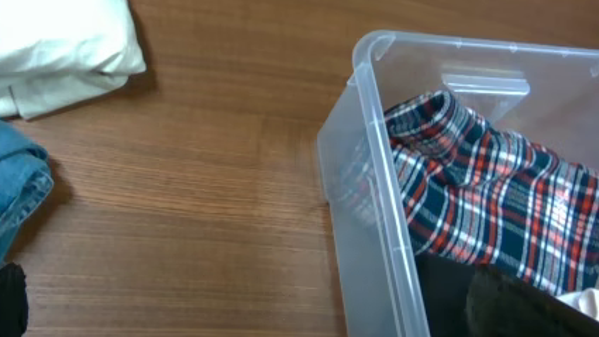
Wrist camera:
- Using the wrist camera's axes, express the position of the container located at [364, 193] relative to the cream garment located at [24, 3] as left/right, up/down and forward/back distances. (Unit: cm)
- right: 25.4 centimeters; down: 14.2 centimeters; back: 3.3 centimeters
- The container located at [364, 193] is the destination. Which way should the plaid garment located at [491, 193] be pushed: left or right?
- left
- The plaid garment located at [491, 193] stays where it is. Does the cream garment located at [24, 3] need to move up or down in the image to get there?
- down
